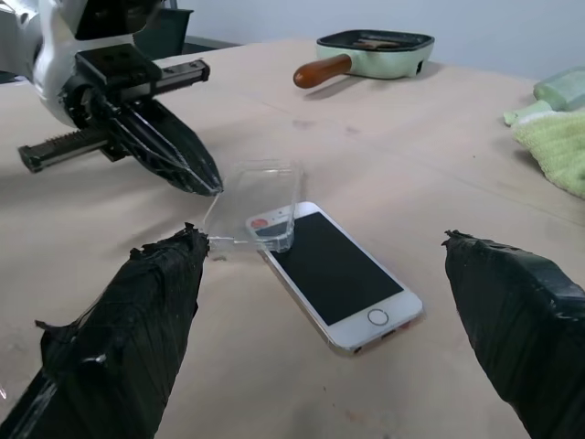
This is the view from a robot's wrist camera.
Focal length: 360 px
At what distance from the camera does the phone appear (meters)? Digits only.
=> 0.199
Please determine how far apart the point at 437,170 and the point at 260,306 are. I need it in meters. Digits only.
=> 0.197
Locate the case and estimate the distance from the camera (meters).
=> 251,196, 0.271 m
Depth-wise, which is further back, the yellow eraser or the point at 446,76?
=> no yellow eraser in view
